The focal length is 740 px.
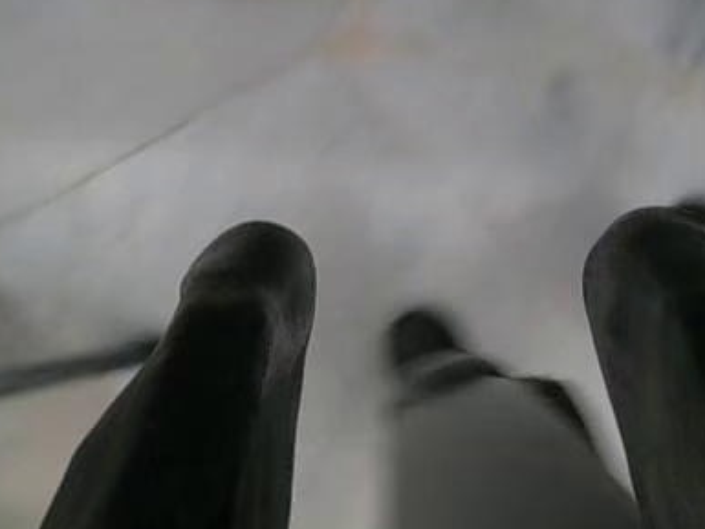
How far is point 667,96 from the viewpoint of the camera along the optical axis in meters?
0.577

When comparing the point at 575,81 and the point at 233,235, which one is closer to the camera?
the point at 233,235

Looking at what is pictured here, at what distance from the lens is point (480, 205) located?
22.89 inches

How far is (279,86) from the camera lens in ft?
1.861

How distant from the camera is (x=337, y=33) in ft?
1.853

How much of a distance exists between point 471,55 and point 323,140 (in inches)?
5.37

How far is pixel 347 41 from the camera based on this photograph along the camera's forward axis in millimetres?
565

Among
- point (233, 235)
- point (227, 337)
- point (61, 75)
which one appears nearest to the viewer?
point (227, 337)

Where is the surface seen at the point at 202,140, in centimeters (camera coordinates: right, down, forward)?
(-11.6, -9.7, 56.9)

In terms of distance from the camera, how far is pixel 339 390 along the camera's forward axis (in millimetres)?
591

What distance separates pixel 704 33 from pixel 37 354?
59.2cm

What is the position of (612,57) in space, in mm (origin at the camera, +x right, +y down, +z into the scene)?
(212, -169, 573)

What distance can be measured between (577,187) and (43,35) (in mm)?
435

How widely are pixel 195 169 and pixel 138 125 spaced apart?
0.055m

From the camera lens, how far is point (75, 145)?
0.566 meters

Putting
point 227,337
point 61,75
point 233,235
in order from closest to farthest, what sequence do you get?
point 227,337
point 233,235
point 61,75

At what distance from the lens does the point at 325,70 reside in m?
0.567

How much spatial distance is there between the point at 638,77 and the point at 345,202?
260 millimetres

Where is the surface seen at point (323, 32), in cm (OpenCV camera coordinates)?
(-2.2, -18.2, 56.4)

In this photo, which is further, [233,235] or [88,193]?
[88,193]

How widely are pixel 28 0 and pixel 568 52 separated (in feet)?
1.387

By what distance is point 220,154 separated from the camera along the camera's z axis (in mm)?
571
